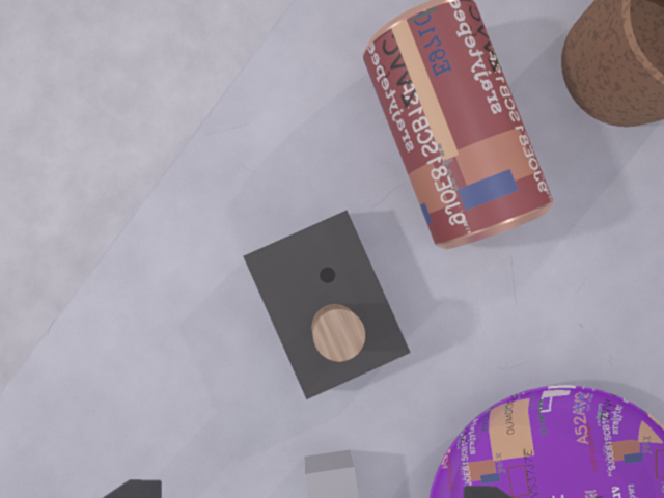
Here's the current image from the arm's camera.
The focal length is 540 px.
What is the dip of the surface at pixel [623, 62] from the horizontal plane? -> Approx. 90°
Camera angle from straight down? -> Approx. 4°
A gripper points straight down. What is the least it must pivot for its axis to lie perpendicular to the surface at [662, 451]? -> Approx. 42°
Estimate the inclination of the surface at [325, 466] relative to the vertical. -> Approx. 1°
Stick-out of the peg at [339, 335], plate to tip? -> Approx. 34 mm
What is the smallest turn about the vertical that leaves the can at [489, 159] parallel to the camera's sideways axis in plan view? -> Approx. 69°
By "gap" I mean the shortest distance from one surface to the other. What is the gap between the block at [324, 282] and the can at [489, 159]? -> Approx. 37 mm
